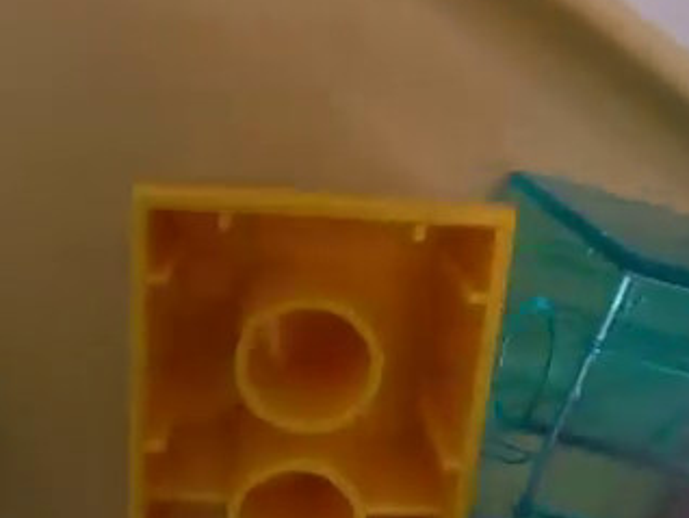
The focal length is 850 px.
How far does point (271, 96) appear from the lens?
9.1 cm

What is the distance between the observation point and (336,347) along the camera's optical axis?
0.08 metres

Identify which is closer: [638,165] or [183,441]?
[183,441]

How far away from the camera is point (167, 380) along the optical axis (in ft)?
0.24

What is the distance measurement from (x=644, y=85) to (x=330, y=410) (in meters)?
0.05

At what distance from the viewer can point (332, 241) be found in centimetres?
7.5

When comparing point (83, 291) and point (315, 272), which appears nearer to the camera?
point (315, 272)

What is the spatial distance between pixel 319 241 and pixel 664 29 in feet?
0.15

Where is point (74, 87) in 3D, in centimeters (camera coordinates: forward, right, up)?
(8.9, -2.9, 1.8)

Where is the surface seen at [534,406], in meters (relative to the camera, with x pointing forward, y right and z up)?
(0.080, 0.017, -0.014)

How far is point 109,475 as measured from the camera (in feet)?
0.34

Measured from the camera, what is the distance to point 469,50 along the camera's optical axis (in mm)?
91

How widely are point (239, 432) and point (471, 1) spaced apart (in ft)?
0.16

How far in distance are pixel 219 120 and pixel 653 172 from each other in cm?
4.8

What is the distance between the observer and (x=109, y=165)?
9.2cm

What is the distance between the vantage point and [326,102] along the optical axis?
92mm
